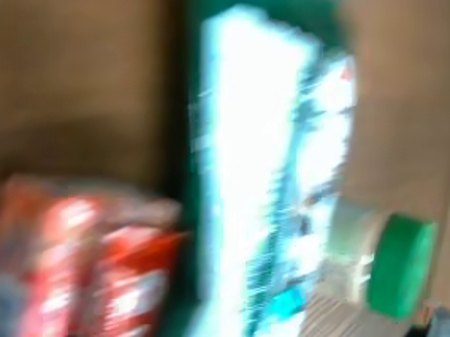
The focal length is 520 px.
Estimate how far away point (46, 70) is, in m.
0.159
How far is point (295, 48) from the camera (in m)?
0.189
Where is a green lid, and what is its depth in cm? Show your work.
Position in the image: (403, 257)
Endpoints: (389, 314), (411, 219)
Apparent size = √((411 - 389)² + (314 - 219)²) = 98 px
Real size ≈ 5.9 cm
Distance from the camera = focal length × real size / apparent size = 520 × 5.9 / 98 = 31.3 cm
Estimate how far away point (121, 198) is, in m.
0.162
